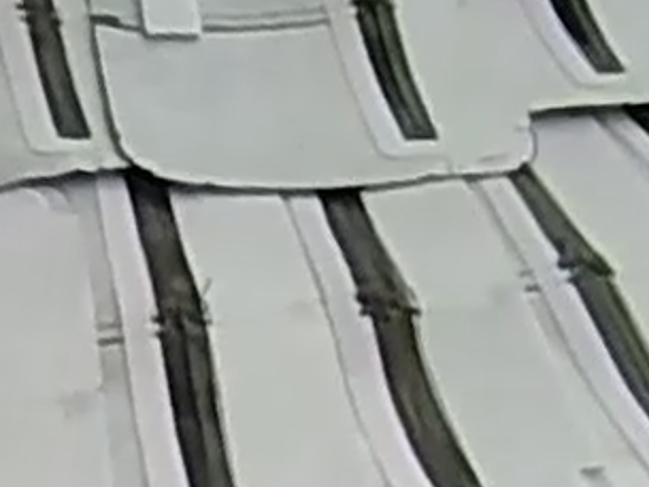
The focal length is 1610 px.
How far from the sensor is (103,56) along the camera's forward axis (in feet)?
1.679

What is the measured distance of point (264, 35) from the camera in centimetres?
53.0

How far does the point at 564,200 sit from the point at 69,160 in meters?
0.147

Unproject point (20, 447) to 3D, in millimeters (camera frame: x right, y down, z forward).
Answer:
(-71, 48, 376)

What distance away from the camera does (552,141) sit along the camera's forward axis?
1.641ft

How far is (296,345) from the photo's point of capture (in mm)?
413

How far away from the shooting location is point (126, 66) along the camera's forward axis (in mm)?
505

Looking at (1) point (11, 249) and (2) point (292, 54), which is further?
(2) point (292, 54)

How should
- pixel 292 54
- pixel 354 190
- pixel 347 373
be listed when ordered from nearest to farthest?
pixel 347 373
pixel 354 190
pixel 292 54

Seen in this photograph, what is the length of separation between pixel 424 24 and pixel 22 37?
0.474ft

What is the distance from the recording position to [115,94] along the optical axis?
48.7 cm

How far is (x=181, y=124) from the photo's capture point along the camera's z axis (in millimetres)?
474

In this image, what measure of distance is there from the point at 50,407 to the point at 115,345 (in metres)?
0.027

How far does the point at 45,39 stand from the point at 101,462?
18.9 cm

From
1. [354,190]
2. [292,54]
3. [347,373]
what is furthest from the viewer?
[292,54]

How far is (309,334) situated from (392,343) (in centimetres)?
2.2

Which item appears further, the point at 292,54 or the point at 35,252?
the point at 292,54

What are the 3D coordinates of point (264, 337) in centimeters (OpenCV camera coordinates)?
(-1.5, 2.4, 41.5)

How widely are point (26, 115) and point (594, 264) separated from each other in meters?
0.174

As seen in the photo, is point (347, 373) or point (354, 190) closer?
point (347, 373)

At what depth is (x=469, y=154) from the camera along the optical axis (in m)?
0.476

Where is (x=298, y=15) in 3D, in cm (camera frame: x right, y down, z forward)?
(-0.9, -7.5, 53.4)

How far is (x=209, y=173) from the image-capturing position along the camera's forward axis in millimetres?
460
